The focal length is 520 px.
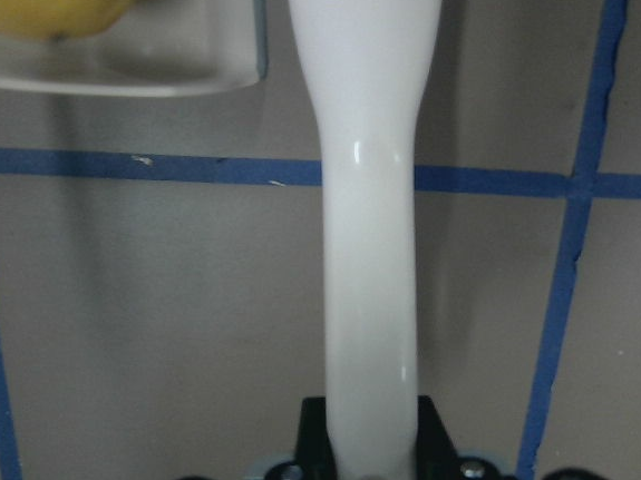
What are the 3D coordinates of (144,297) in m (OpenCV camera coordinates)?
(-0.073, 0.024, 0.214)

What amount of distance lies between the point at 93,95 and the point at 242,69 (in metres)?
0.056

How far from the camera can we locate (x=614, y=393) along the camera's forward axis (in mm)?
229

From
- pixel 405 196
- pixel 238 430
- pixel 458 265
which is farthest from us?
pixel 238 430

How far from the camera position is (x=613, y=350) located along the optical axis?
0.730ft

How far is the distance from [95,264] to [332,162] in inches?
5.02

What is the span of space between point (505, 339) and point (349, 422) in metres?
0.119

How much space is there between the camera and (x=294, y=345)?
22.1 centimetres

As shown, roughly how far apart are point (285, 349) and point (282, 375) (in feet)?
0.043

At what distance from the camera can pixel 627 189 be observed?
0.661 feet

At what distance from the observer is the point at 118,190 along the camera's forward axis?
20.1 cm

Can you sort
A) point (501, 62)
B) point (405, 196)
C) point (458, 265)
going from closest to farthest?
point (405, 196) < point (501, 62) < point (458, 265)

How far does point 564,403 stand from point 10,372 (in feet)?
0.802

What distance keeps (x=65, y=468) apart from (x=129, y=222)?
12.6 centimetres

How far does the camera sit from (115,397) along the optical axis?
0.228 meters

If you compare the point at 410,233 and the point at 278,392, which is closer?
the point at 410,233

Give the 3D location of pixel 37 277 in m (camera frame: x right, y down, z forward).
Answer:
(-0.115, 0.015, 0.211)

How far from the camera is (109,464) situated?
23.9 centimetres

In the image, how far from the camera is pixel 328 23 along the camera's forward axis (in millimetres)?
123

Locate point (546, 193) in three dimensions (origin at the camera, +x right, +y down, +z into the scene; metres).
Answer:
(0.089, -0.018, 0.202)

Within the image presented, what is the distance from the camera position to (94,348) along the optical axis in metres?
0.221
